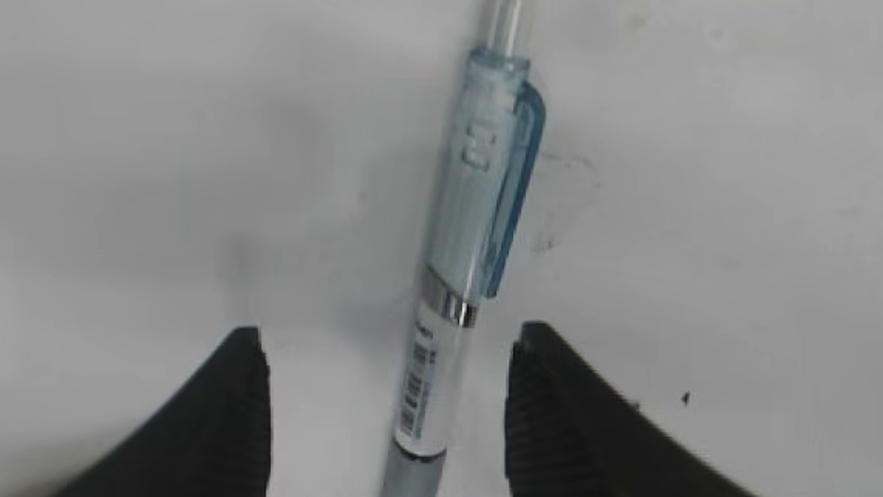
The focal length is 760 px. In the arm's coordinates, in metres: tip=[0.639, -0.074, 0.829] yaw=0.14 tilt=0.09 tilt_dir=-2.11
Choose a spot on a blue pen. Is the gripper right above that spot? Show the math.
Blue pen: pixel (452, 311)
Spot straight below the gripper: (390, 233)
Gap right in the picture ≈ 0.013 m
Gap up in the picture ≈ -0.011 m
Picture right, in the arm's axes = (cos(yaw), sin(yaw)) = (cos(0.14), sin(0.14)) = (0.990, 0.140)
Picture up, in the arm's axes = (-sin(yaw), cos(yaw)) = (-0.140, 0.990)
Move = gap right * picture right + gap up * picture up = 0.013 * (0.990, 0.140) + (-0.011) * (-0.140, 0.990) = (0.014, -0.009) m
New position = tip + move = (0.639, -0.074) + (0.014, -0.009) = (0.653, -0.083) m
Length of the move = sqrt(0.014^2 + (-0.009)^2) = 0.017 m
Lined up (within 0.02 m)? 0.017 < 0.02, so yes
